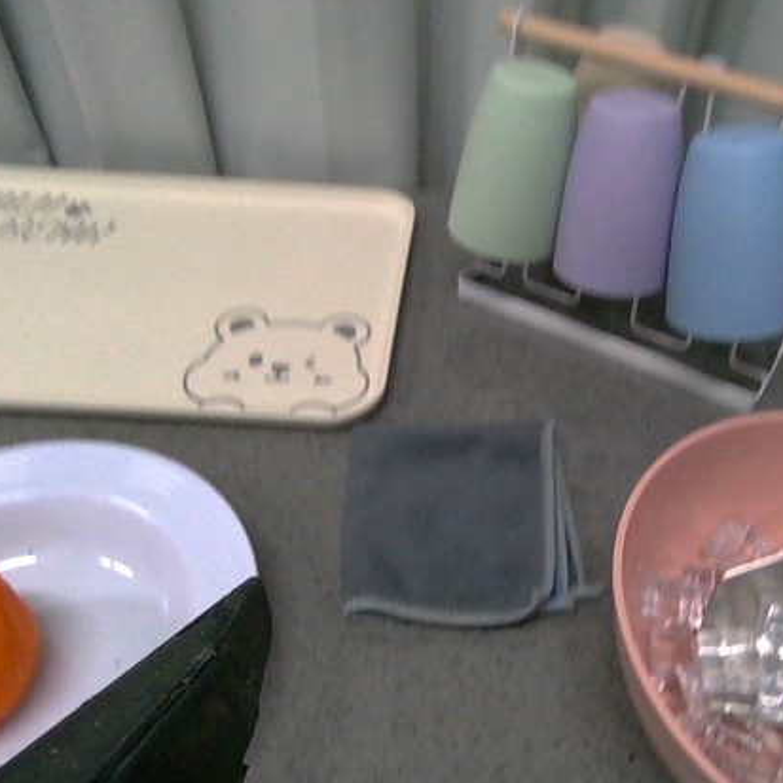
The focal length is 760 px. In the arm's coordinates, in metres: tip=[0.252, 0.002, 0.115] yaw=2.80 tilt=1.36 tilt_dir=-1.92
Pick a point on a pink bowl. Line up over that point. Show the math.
Pink bowl: pixel (685, 535)
Going straight down, the gripper lands: below the image
Offset right in the image ~ 0.088 m
Offset up in the image ~ 0.177 m
Image right, in the arm's axes = (cos(yaw), sin(yaw)) = (cos(2.80), sin(2.80)) = (-0.942, 0.335)
Image up, in the arm's axes = (-sin(yaw), cos(yaw)) = (-0.335, -0.942)
Move = offset right * image right + offset up * image up = 0.088 * (-0.942, 0.335) + 0.177 * (-0.335, -0.942) = (-0.142, -0.137) m
New position = tip + move = (0.252, 0.002) + (-0.142, -0.137) = (0.110, -0.135) m
Length of the move = sqrt((-0.142)**2 + (-0.137)**2) = 0.197 m
Lined up to begin with (within 0.02 m)? 0.197 >= 0.02, so no
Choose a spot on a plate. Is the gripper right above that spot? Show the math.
Plate: pixel (109, 535)
Going straight down, the gripper lands: below the image
Offset right in the image ~ -0.201 m
Offset up in the image ~ 0.186 m
Image right, in the arm's axes = (cos(yaw), sin(yaw)) = (cos(2.80), sin(2.80)) = (-0.942, 0.335)
Image up, in the arm's axes = (-sin(yaw), cos(yaw)) = (-0.335, -0.942)
Move = offset right * image right + offset up * image up = -0.201 * (-0.942, 0.335) + 0.186 * (-0.335, -0.942) = (0.127, -0.243) m
New position = tip + move = (0.252, 0.002) + (0.127, -0.243) = (0.379, -0.241) m
Length of the move = sqrt(0.127**2 + (-0.243)**2) = 0.274 m
Lined up (within 0.02 m)? 0.274 >= 0.02, so no
